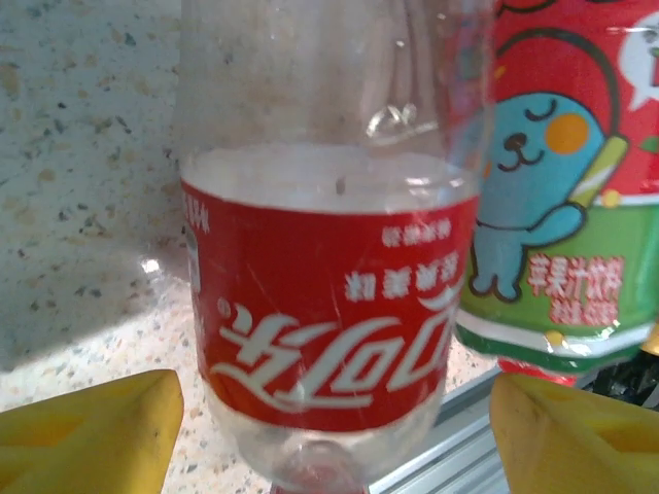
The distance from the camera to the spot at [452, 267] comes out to 72 mm.
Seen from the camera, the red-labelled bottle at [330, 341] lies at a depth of 67 mm.
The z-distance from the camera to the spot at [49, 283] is 96 mm.
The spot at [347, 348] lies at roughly 68 mm from the camera.
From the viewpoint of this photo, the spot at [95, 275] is 100 mm away.
